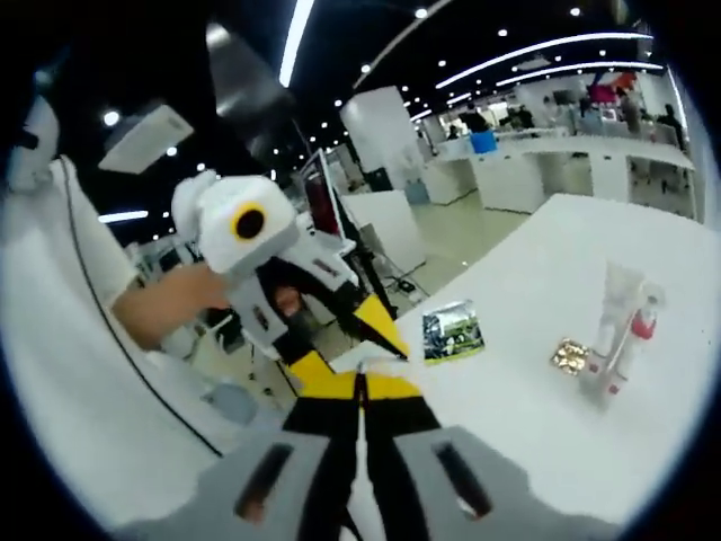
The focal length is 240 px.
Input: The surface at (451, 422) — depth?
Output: about 28cm
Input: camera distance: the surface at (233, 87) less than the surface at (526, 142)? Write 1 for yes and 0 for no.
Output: 1
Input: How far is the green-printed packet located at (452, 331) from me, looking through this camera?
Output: about 44cm
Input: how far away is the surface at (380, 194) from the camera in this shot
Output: about 209cm
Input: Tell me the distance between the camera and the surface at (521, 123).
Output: about 365cm
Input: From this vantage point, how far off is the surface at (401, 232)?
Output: about 207cm
